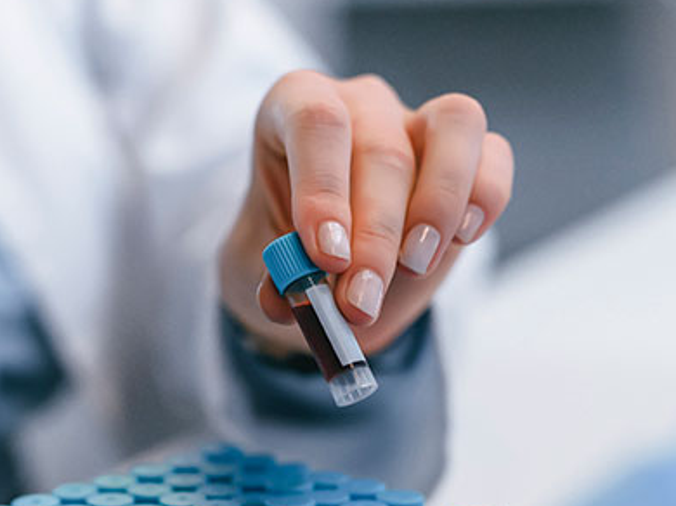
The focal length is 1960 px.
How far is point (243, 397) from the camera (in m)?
0.640
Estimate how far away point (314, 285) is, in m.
0.484
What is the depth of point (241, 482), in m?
0.510
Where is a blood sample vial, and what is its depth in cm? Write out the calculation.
Pixel: (319, 319)
Edge pixels: (278, 238), (361, 399)
Size in pixels = sqrt((361 - 278)**2 + (399 - 238)**2) = 181 px
Real size ~ 4.5 cm
Depth = focal length * real size / size in pixels = 1960 * 4.5 / 181 = 48.7 cm
